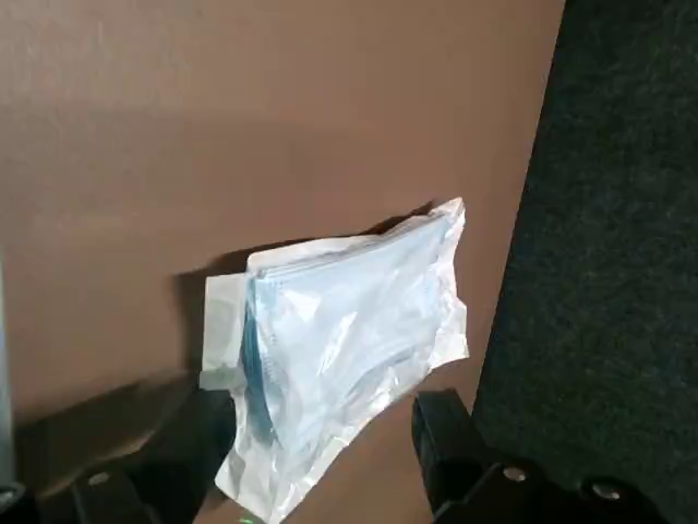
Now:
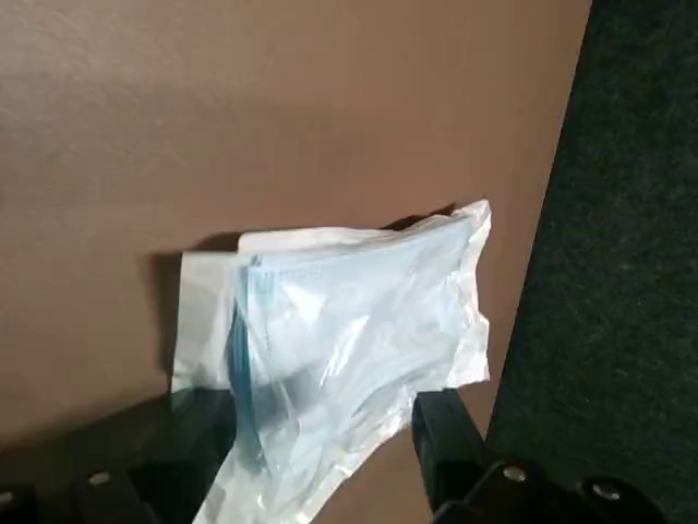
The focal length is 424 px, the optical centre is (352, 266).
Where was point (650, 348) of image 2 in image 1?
[614, 349]
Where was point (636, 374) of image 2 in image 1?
[602, 374]
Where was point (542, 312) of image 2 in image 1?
[517, 317]
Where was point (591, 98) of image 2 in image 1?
[559, 121]
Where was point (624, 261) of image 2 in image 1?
[590, 269]
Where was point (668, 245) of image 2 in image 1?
[628, 254]
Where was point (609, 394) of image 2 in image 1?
[578, 393]
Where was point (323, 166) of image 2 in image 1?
[321, 182]
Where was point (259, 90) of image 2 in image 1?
[273, 122]
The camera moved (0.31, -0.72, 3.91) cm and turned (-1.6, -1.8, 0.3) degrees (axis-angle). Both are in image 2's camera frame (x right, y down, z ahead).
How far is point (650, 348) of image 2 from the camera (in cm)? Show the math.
Same point in image 1: (614, 349)
Lens distortion: small
Without the rotation = (614, 349) rotated by (1.6, 1.8, -0.3) degrees = (632, 337)
Disparity in x = 632 - 650 = -18 px
Pixels from centre = 632 - 352 = 280 px
Depth = (focal length * move right - pixels from centre * move ahead) / disparity = (424 * 0.31 - 280 * 3.91) / (-18) = (131.44 - 1094.8) / (-18) = -963.36 / (-18) = 53.5 cm
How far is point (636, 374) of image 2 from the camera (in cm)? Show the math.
Same point in image 1: (602, 374)
Lens distortion: small
Without the rotation = (602, 374) rotated by (1.6, 1.8, -0.3) degrees = (619, 362)
Disparity in x = 619 - 636 = -17 px
Pixels from centre = 619 - 352 = 267 px
Depth = (focal length * move right - pixels from centre * move ahead) / disparity = (424 * 0.31 - 267 * 3.91) / (-17) = (131.44 - 1043.97) / (-17) = -912.53 / (-17) = 53.7 cm
